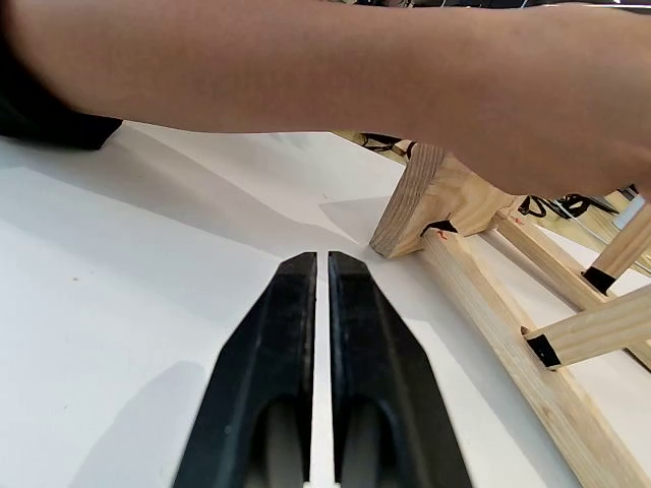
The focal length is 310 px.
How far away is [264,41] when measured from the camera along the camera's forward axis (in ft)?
0.452

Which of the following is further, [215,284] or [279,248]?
[279,248]

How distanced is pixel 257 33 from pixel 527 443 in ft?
0.853

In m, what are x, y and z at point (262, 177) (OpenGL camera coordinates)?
(-0.056, 0.069, -0.284)

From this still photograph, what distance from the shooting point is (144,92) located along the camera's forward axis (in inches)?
6.41

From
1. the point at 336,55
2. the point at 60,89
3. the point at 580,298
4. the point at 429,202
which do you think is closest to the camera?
the point at 336,55

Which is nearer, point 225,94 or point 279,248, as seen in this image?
point 225,94

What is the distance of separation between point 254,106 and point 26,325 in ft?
0.470

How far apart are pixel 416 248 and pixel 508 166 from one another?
0.133m

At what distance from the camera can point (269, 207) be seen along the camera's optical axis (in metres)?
0.254

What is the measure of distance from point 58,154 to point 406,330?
0.258 meters

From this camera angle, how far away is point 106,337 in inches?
5.54

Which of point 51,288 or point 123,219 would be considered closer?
point 51,288

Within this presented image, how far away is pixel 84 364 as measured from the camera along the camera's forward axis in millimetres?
130

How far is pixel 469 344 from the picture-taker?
0.731 ft

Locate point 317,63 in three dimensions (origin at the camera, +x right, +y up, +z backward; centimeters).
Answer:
(-0.2, 8.4, -13.8)

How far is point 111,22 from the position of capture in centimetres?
14.1

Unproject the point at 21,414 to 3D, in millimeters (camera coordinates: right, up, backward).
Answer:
(-110, -60, -111)

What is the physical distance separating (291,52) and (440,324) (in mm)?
195

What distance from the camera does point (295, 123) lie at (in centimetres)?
16.3

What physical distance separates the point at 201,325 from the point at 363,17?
0.536ft

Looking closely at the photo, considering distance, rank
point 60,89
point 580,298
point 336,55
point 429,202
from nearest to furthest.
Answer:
point 336,55, point 60,89, point 429,202, point 580,298

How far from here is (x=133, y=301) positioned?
0.516 ft
